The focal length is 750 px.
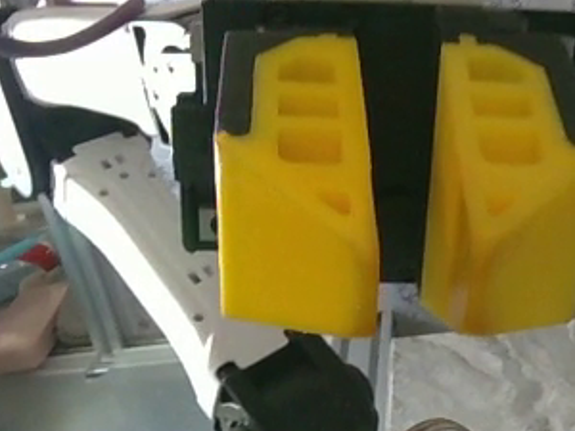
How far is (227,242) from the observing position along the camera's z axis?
127 millimetres

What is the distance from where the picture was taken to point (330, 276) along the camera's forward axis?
0.371 ft

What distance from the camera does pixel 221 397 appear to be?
0.421 m

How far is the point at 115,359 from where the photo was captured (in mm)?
778

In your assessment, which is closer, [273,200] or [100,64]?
[273,200]

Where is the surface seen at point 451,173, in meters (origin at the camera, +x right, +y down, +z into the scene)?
(0.029, -0.007, 0.130)

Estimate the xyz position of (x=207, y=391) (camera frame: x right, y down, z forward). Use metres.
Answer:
(-0.046, 0.102, 0.432)

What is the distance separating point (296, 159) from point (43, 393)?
68.6 centimetres

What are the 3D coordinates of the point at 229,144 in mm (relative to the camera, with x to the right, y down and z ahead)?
(-9, -11, 124)

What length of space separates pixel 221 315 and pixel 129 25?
0.169 m

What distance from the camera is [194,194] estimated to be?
193mm

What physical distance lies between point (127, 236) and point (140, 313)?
0.346 metres

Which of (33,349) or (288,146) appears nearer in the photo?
(288,146)

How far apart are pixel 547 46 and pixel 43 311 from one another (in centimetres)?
79.9

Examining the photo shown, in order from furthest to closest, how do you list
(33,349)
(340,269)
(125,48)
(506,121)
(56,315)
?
(56,315), (33,349), (125,48), (506,121), (340,269)

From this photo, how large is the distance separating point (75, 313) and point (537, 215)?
2.613 ft

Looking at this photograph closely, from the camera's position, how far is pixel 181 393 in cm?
69.5

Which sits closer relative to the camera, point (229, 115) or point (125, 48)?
point (229, 115)

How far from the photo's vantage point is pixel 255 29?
0.550 feet

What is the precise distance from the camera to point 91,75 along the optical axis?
41.3 centimetres

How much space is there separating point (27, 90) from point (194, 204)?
1.050 ft

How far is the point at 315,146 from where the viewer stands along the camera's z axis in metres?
0.128

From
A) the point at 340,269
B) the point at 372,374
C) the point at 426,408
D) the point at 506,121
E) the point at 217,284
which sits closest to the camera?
the point at 340,269
